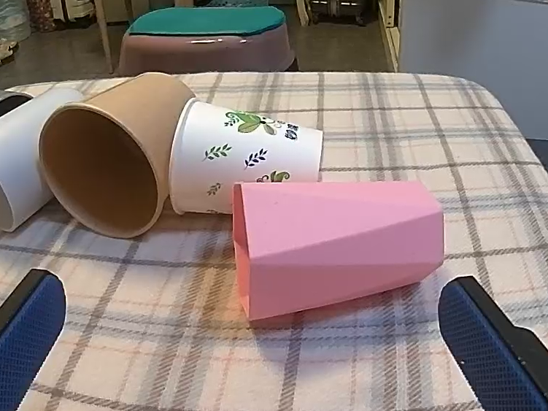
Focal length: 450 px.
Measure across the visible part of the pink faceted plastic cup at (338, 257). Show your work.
Physical size ≈ 5.6 cm
Opposite edges: (337, 182), (339, 303)
Size in the image = √((339 − 337)² + (303 − 182)²) = 121 px
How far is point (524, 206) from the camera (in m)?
0.258
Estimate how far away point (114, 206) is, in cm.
28.8
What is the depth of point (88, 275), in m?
0.242
